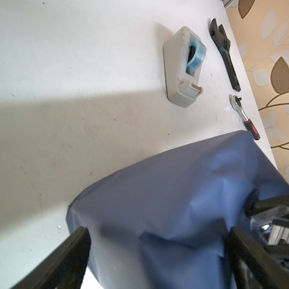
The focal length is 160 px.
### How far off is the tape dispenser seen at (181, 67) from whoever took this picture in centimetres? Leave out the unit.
26.6

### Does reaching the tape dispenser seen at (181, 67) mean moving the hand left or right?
right

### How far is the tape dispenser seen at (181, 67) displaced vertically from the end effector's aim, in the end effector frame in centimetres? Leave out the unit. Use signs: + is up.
7.4

